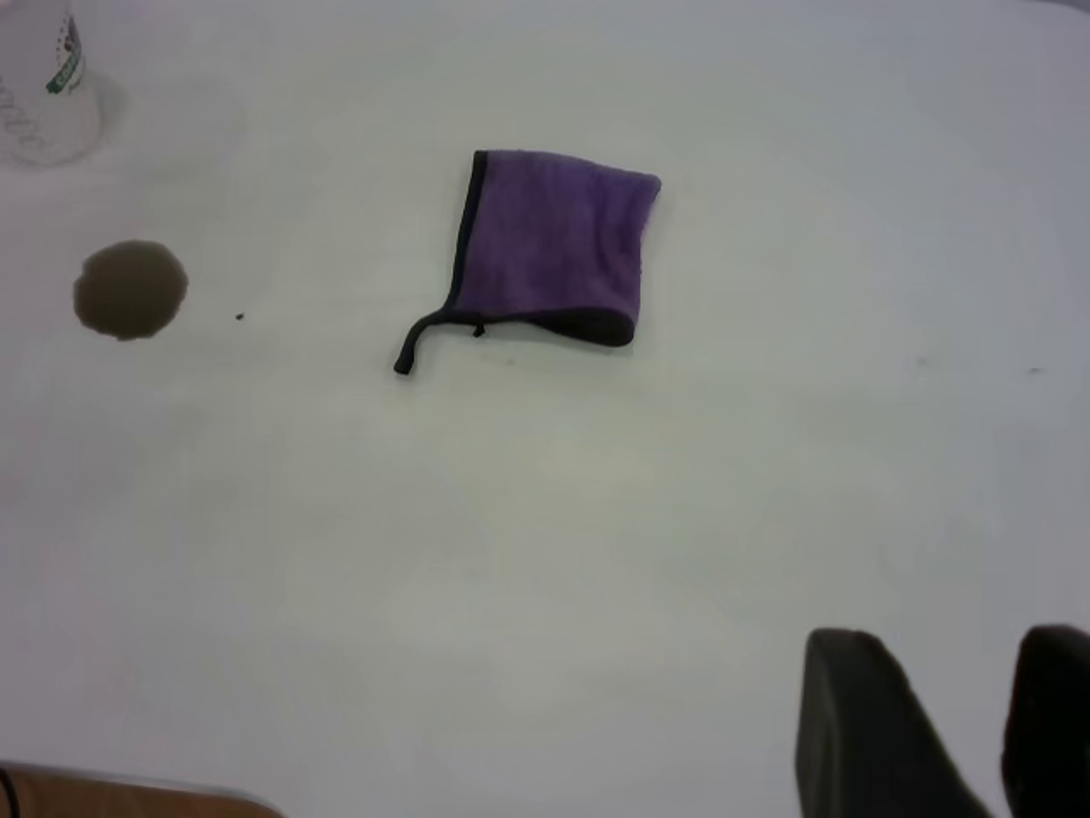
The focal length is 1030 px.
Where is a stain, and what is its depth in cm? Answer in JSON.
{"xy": [128, 287], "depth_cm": 57.3}
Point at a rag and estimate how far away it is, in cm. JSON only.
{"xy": [554, 247], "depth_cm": 57.9}
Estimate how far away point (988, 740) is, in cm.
46.7
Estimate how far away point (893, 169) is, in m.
0.627
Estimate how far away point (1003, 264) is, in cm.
59.4
